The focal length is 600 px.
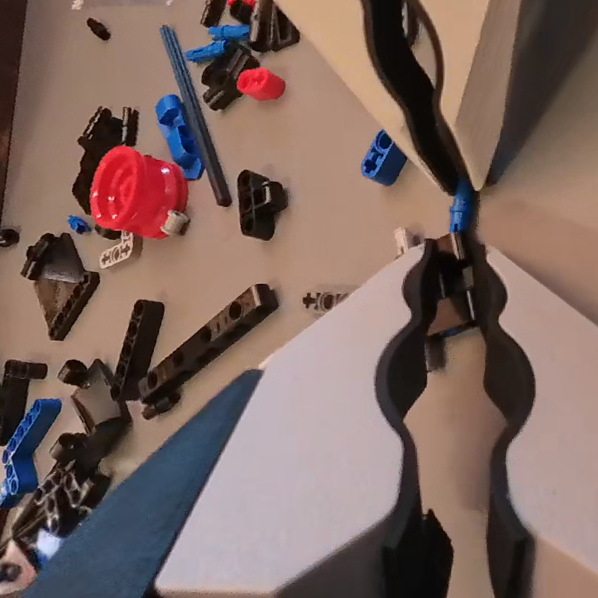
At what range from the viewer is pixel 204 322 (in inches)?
8.97

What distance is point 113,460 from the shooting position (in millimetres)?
250

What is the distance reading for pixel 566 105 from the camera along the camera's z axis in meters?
0.138

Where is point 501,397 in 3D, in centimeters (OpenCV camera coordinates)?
(3.6, 1.7, 10.0)

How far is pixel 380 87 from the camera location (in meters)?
0.130

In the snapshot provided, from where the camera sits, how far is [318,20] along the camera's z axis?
0.128m

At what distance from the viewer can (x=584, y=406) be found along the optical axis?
0.079 metres

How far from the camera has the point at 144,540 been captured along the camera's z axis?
7.5cm

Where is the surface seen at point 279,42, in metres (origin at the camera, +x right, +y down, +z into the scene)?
(-0.003, -0.086, 0.214)

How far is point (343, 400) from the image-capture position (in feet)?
0.295

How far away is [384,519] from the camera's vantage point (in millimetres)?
70
